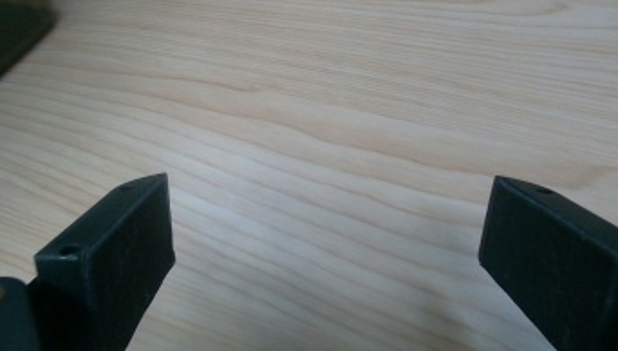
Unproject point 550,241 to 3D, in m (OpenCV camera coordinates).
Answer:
(0.046, 0.013, 0.077)

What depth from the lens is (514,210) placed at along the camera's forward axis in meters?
0.087

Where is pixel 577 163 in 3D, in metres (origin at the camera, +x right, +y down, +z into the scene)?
(0.094, -0.004, 0.142)

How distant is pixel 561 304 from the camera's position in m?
0.075

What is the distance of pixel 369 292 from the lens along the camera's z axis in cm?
12.0

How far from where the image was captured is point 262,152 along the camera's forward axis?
155 mm

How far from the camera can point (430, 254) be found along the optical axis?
0.126 meters

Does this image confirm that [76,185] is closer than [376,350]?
No

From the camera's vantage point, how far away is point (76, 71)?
0.629ft

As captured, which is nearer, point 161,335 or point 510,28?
point 161,335

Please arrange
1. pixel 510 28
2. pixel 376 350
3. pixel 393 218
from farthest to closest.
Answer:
1. pixel 510 28
2. pixel 393 218
3. pixel 376 350

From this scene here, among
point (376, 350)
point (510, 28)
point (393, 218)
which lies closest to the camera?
point (376, 350)

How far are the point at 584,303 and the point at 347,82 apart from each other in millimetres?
126

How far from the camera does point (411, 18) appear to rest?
0.197 meters

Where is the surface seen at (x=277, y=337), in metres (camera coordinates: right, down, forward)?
(-0.009, 0.047, 0.113)

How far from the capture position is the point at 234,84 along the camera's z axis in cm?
17.8

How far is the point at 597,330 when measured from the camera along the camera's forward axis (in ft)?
0.222

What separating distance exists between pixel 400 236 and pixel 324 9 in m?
0.133

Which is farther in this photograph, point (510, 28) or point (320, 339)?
point (510, 28)

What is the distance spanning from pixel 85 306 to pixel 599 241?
0.086 meters

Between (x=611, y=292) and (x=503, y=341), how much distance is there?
0.053m

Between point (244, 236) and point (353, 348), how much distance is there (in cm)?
5.0

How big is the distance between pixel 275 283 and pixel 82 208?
0.080 meters
